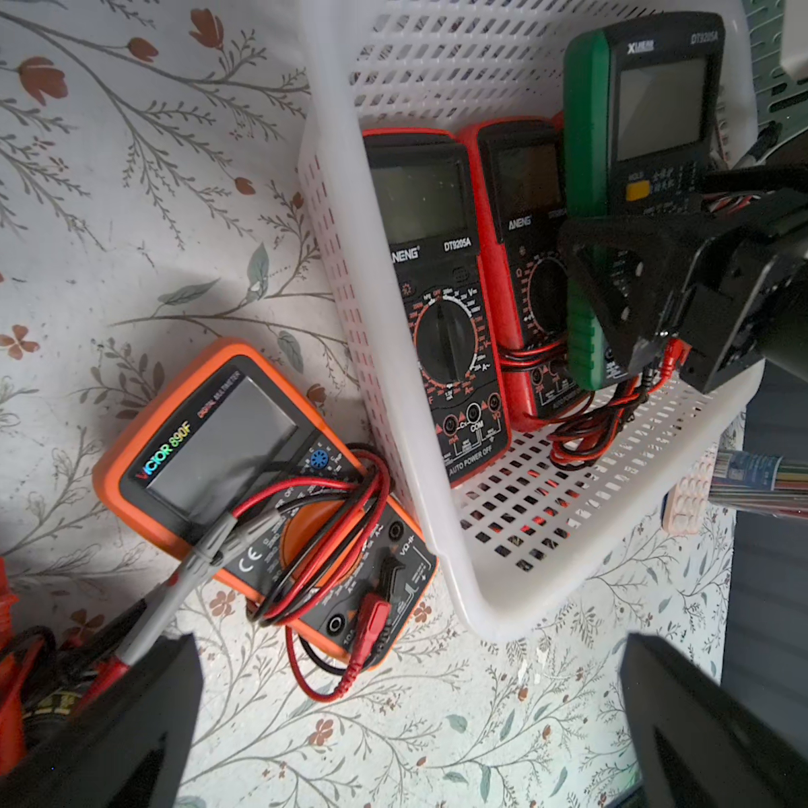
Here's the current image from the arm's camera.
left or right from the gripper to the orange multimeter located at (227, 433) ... Left.
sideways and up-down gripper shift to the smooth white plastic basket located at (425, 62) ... Right 0.01 metres; up 0.13 metres.
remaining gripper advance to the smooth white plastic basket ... 0.19 metres.
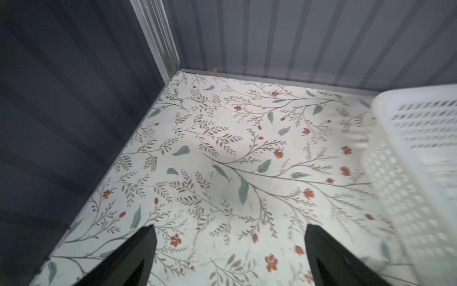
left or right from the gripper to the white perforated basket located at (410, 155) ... Right.
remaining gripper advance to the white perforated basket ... 0.07 metres.
